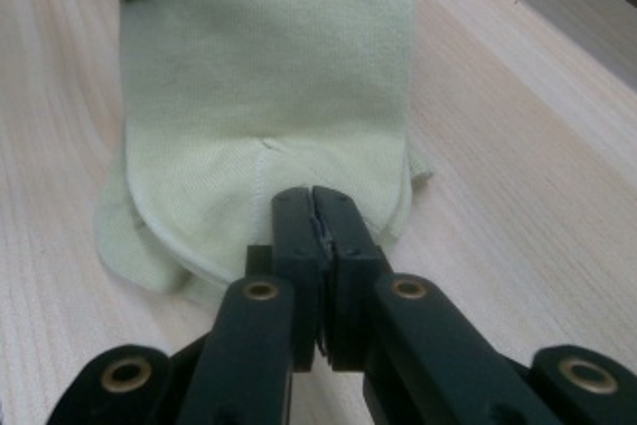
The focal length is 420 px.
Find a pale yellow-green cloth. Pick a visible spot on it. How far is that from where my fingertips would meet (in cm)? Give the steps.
Where the fingertips would meet: at (302, 217), depth ≈ 11.2 cm
Pale yellow-green cloth: at (265, 45), depth ≈ 9.2 cm
Forward = object depth − fingertip depth = 9.2 − 11.2 = -2.0 cm
Right of the fingertips ≈ -1.0 cm
Down from the fingertips ≈ -3.9 cm
Straight-line distance = √(forward² + right² + down²) = √((-2.0)² + (-1.0)² + (-3.9)²) = 4.5 cm
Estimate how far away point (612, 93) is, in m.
0.14
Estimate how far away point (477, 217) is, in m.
0.13
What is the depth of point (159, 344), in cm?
11.6
